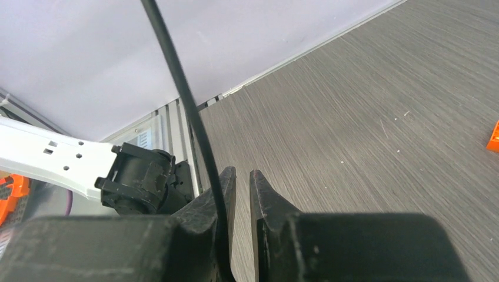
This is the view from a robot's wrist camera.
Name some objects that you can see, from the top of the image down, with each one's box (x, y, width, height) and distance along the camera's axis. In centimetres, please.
- orange plastic object: [486, 121, 13, 31]; 29.0 cm
- orange plastic object: [0, 174, 29, 52]; 59.5 cm

